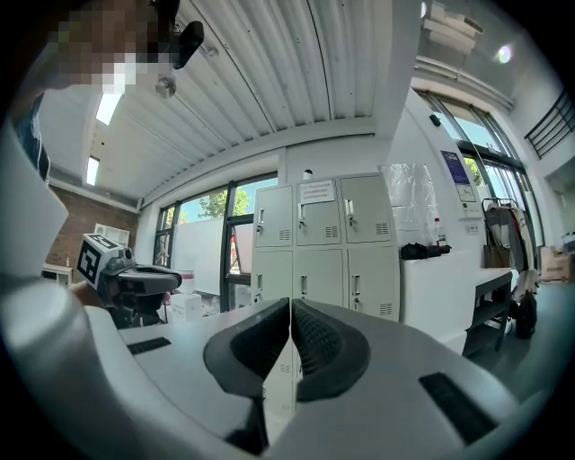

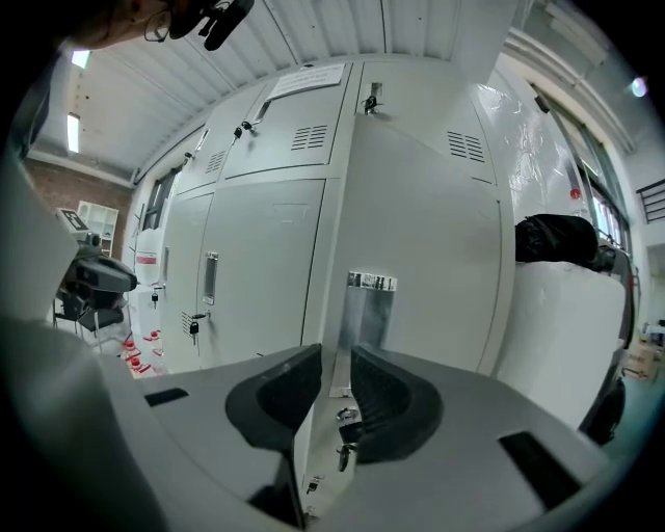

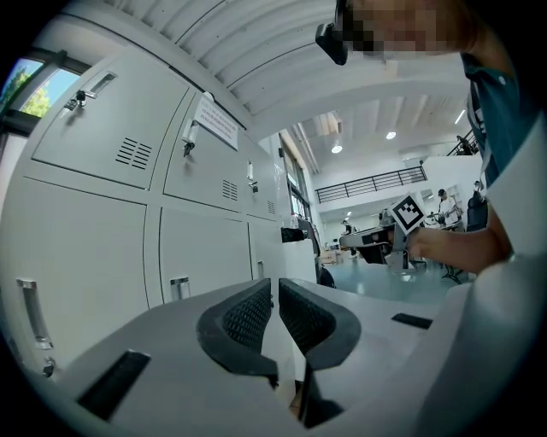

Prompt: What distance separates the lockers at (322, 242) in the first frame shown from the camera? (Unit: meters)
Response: Roughly 0.80 m.

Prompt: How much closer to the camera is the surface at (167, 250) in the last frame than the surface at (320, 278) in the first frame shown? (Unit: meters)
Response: 0.53 m.

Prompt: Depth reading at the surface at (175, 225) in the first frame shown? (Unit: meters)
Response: Roughly 2.50 m.

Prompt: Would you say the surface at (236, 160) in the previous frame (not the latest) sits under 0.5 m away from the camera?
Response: Yep.

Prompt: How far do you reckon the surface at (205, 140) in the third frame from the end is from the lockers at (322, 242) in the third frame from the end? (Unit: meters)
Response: Roughly 2.17 m.

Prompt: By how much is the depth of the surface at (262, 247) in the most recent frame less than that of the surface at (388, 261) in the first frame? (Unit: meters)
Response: 0.11 m.

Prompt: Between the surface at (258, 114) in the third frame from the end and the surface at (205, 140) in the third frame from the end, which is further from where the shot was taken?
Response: The surface at (205, 140) in the third frame from the end.

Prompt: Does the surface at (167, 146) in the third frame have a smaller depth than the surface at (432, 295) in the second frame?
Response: Nope.

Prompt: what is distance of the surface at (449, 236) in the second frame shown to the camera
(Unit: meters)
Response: Roughly 0.20 m.

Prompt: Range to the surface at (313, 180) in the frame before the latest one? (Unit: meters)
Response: Roughly 0.25 m.

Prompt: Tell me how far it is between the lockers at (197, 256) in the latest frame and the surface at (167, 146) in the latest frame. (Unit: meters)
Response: Roughly 0.29 m.

